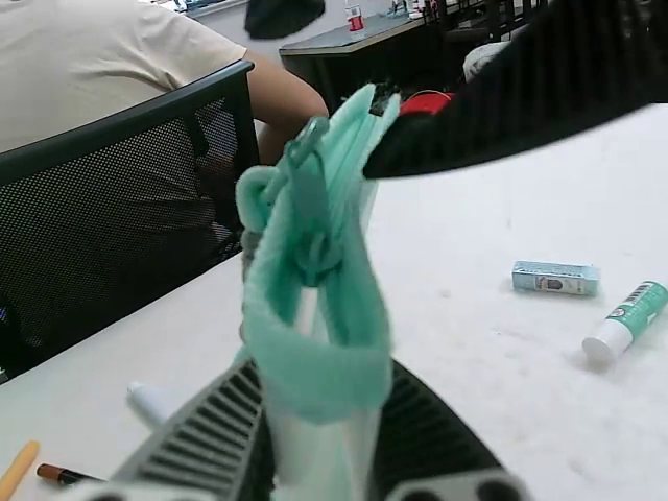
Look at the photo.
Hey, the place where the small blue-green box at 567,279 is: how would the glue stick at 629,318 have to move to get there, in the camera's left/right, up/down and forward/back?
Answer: Left 1.9 centimetres; up 2.2 centimetres; forward 4.0 centimetres.
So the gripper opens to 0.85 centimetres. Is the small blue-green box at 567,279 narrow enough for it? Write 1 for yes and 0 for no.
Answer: 0
